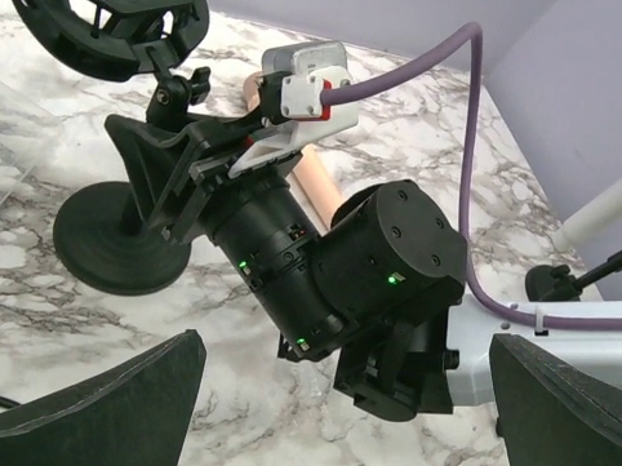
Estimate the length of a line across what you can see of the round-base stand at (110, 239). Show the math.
Real size ≈ 10.4 cm
Endpoints: (70, 198), (160, 289)
Size in pixels = √((160 − 70)² + (289 − 198)²) = 128 px
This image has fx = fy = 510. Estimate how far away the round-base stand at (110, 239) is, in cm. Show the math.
Distance from the camera = focal length × real size ÷ size in pixels = 510 × 10.4 ÷ 128 = 41.4 cm
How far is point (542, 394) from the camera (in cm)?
10.6
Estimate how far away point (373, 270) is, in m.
0.254
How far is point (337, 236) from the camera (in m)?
0.267
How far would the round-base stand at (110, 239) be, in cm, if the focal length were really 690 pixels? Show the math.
Distance from the camera = focal length × real size ÷ size in pixels = 690 × 10.4 ÷ 128 = 56.1 cm
